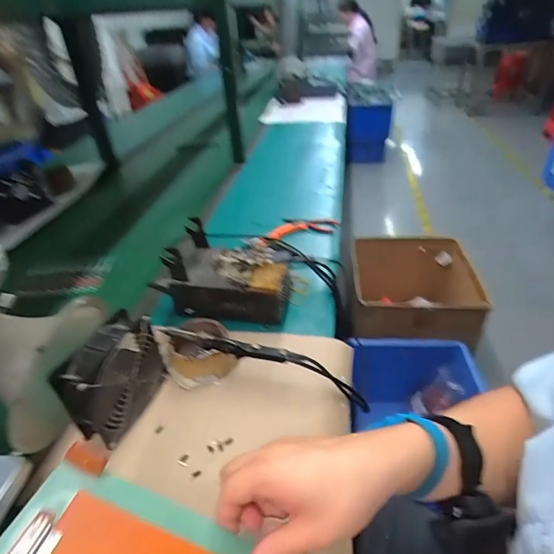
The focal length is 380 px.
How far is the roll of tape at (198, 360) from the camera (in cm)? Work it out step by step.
Opposite edges: (160, 354), (228, 334)
Actual size ≈ 10.0 cm
Apparent size = √((228 − 160)² + (354 − 334)²) = 71 px
Distance from the camera = focal length × actual size ÷ apparent size = 380 × 10.0 ÷ 71 = 53.5 cm
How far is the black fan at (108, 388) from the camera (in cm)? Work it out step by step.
Opposite edges: (64, 407), (150, 321)
Actual size ≈ 14.6 cm
Apparent size = √((150 − 64)² + (407 − 321)²) = 122 px
Distance from the camera = focal length × actual size ÷ apparent size = 380 × 14.6 ÷ 122 = 45.5 cm
